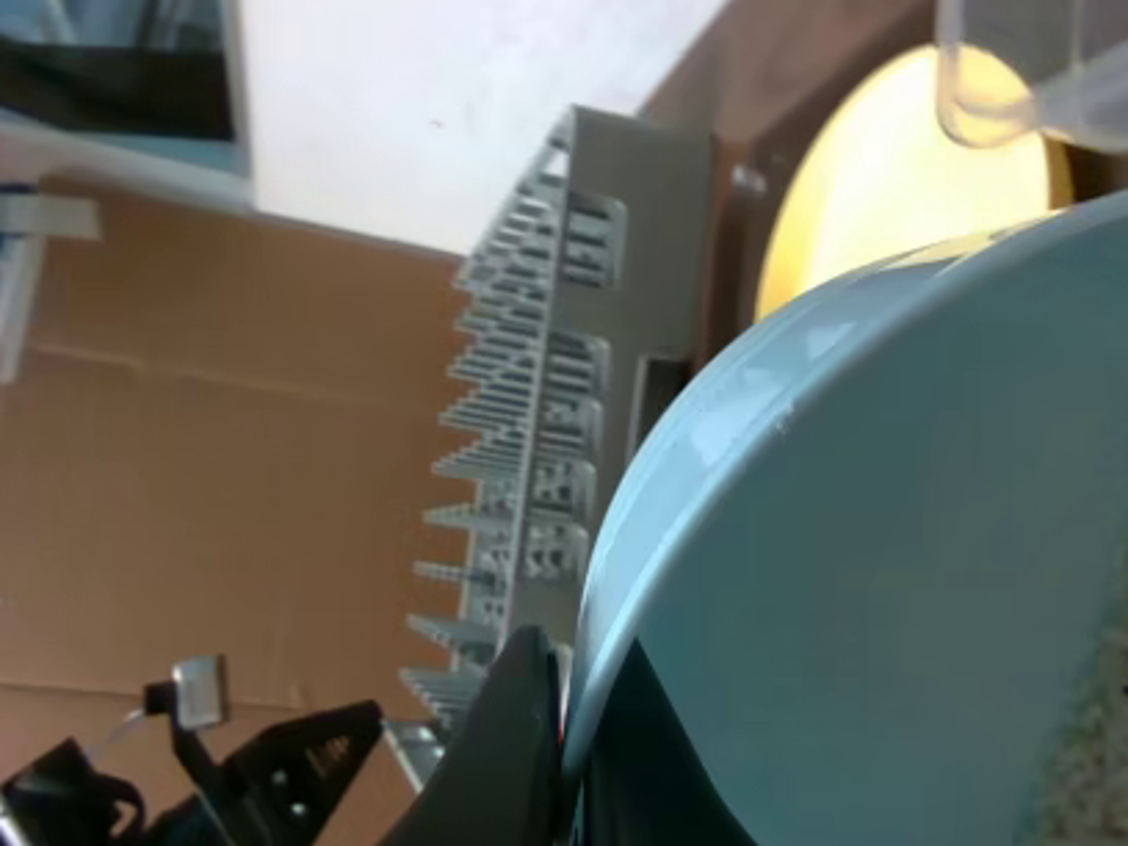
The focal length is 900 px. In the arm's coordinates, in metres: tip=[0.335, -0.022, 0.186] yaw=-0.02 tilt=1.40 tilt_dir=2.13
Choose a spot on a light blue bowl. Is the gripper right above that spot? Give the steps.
Light blue bowl: at (875, 515)
Spot straight below the gripper: (1079, 738)
Offset right in the picture: about 0.010 m (measured parallel to the ground, though from here the point appears left of the landing spot)
Offset up in the picture: about 0.022 m
Picture right, in the arm's axes = (cos(yaw), sin(yaw)) = (cos(-0.02), sin(-0.02)) = (1.000, -0.020)
Picture up, in the arm's axes = (-sin(yaw), cos(yaw)) = (0.020, 1.000)
Move = offset right * picture right + offset up * picture up = 0.010 * (1.000, -0.020) + 0.022 * (0.020, 1.000) = (0.010, 0.022) m
Target = tip + move = (0.335, -0.022) + (0.010, 0.022) = (0.345, 0.000) m
Length of the move = sqrt(0.010^2 + 0.022^2) = 0.024 m
Lined up (within 0.02 m)? 0.024 >= 0.02, so no
